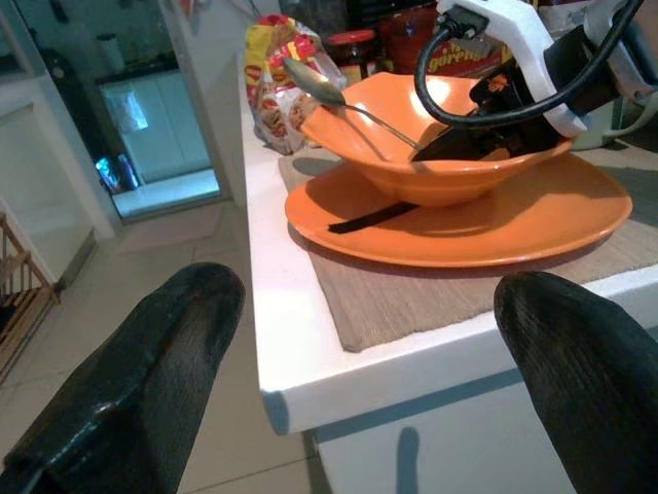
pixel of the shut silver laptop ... Not in the image.
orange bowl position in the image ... (451,166)
